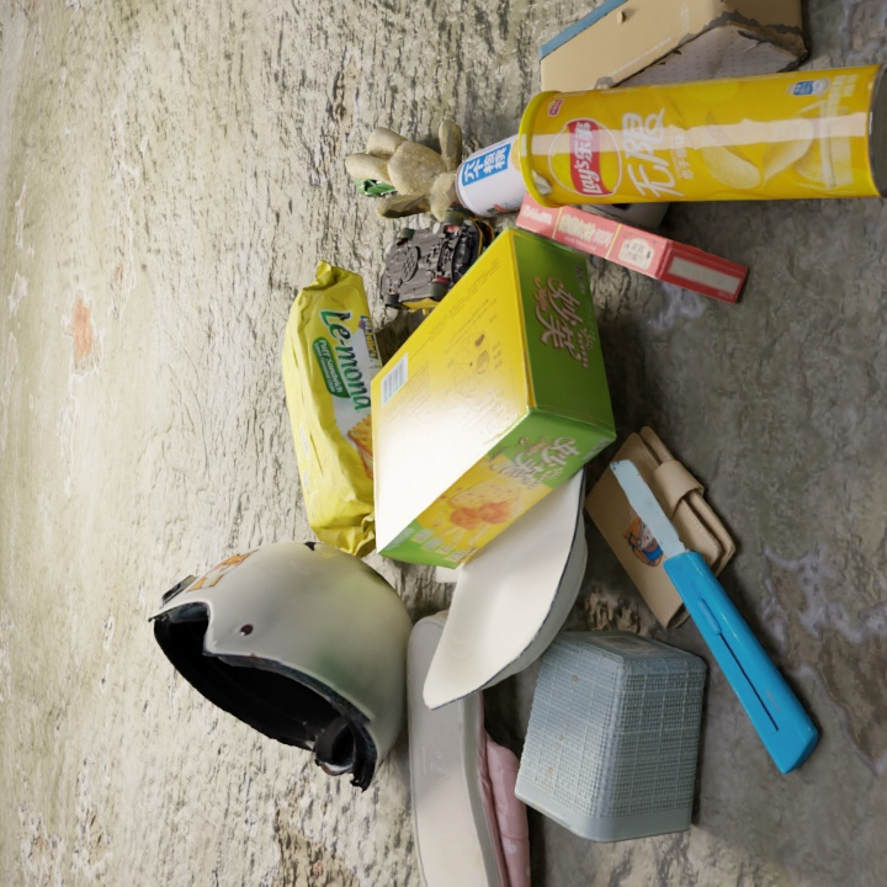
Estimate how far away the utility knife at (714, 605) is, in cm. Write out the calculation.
Edges: (627, 459), (801, 765)
Physical span parallel to the image plane ≈ 21.6 cm
Apparent span = √((801 - 627)² + (765 - 459)²) = 352 px
Focal length ≈ 1130 px
Depth = focal length · physical span / apparent span = 1130 · 21.6 / 352 = 69.3 cm
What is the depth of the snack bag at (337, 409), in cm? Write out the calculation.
Edges: (332, 264), (332, 546)
Physical span parallel to the image plane ≈ 25.6 cm
Apparent span = 546 - 264 = 282 px
Depth = focal length · physical span / apparent span = 1130 · 25.6 / 282 = 102.6 cm
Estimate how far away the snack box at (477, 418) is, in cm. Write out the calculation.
Edges: (593, 299), (375, 546)
Physical span parallel to the image plane ≈ 23.2 cm
Apparent span = √((593 - 375)² + (546 - 299)²) = 329 px
Depth = focal length · physical span / apparent span = 1130 · 23.2 / 329 = 79.7 cm
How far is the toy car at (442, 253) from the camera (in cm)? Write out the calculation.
Edges: (465, 214), (386, 305)
Physical span parallel to the image plane ≈ 9.5 cm
Apparent span = √((465 - 386)² + (305 - 214)²) = 121 px
Depth = focal length · physical span / apparent span = 1130 · 9.5 / 121 = 88.7 cm
